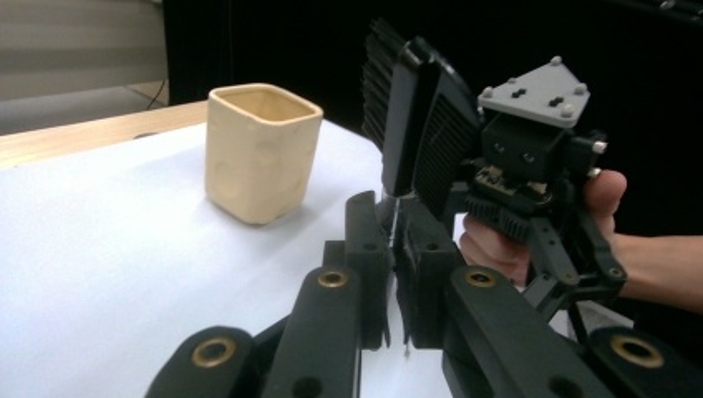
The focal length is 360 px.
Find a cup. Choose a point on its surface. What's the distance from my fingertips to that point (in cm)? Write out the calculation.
Where the fingertips would meet: pixel (382, 223), depth ≈ 11.4 cm
Cup: pixel (257, 186), depth ≈ 31.2 cm
Ahead = object depth − fingertip depth = 31.2 − 11.4 = 19.8 cm
Right of the fingertips ≈ -9.1 cm
Down from the fingertips ≈ -1.9 cm
Total distance = √(ahead² + right² + down²) = √(19.8² + (-9.1)² + (-1.9)²) = 21.9 cm
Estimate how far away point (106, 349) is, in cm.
21.4
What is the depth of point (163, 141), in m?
0.424
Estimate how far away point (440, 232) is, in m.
0.084
